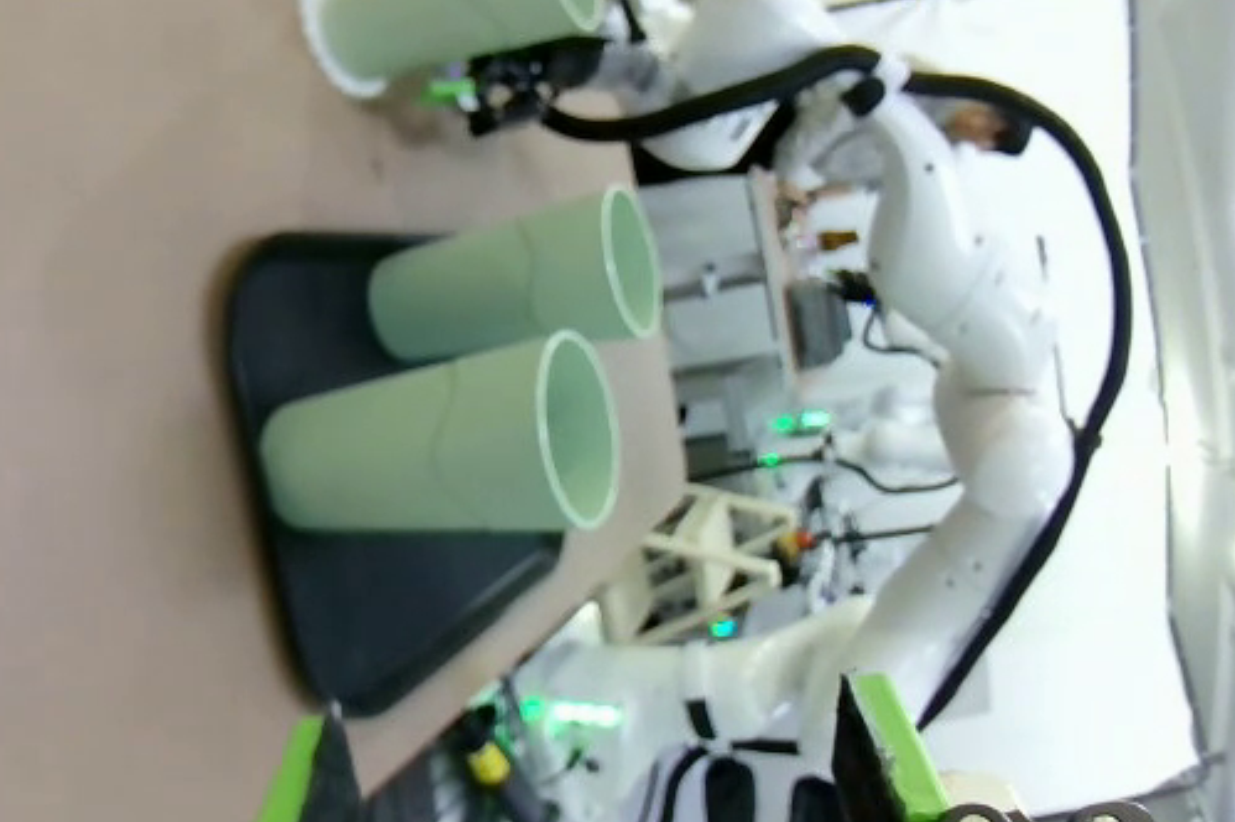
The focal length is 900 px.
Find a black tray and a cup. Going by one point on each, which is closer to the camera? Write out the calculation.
Black tray: pixel (379, 605), depth: about 50.5 cm
Cup: pixel (496, 441), depth: about 36.4 cm
Compare the depths: 36.4 < 50.5
Closer to the camera: cup
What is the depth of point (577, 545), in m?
0.77
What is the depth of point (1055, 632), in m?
3.48
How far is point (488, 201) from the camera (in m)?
0.71
